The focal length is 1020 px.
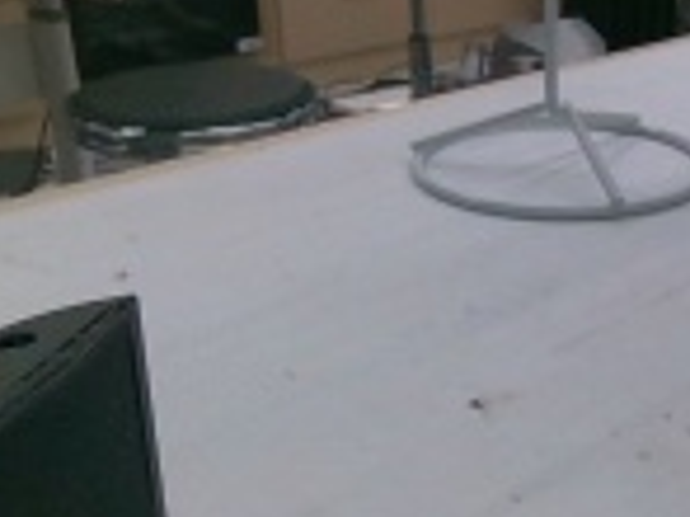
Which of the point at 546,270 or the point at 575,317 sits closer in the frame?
the point at 575,317

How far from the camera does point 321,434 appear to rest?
0.275 metres

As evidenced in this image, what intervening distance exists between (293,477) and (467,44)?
3.191 m

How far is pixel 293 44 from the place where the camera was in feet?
9.903

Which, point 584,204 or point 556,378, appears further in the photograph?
point 584,204

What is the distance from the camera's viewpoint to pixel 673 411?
10.61 inches

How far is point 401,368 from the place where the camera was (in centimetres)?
30.5

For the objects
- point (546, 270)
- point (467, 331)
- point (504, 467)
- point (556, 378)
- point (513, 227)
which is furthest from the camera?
point (513, 227)

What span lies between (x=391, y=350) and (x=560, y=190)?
0.153 m

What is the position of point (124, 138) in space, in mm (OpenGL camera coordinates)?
(-253, 141, -1277)

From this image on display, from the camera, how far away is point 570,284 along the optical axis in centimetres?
34.8

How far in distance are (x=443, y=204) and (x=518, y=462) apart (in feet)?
0.619

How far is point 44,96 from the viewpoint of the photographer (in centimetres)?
205.1

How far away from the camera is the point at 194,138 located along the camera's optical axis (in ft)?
4.154

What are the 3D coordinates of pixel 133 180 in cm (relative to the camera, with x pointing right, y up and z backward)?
(-9.0, 3.4, -47.5)

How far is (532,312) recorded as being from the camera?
330 mm

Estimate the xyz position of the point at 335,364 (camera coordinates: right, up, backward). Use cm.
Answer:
(-0.2, -3.2, -31.0)

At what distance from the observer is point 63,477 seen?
8.0 cm

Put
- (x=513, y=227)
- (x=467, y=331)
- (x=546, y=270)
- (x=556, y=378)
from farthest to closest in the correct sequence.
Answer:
(x=513, y=227)
(x=546, y=270)
(x=467, y=331)
(x=556, y=378)

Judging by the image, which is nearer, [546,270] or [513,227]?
[546,270]

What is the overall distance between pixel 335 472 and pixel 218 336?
88 millimetres

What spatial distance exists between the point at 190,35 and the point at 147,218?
8.614 ft
